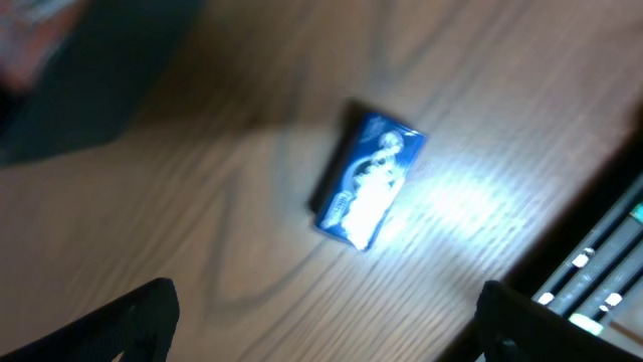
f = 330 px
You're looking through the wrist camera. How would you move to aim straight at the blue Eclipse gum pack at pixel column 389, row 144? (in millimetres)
37 mm to the right, then 10 mm up.

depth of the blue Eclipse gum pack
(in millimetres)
183 mm.

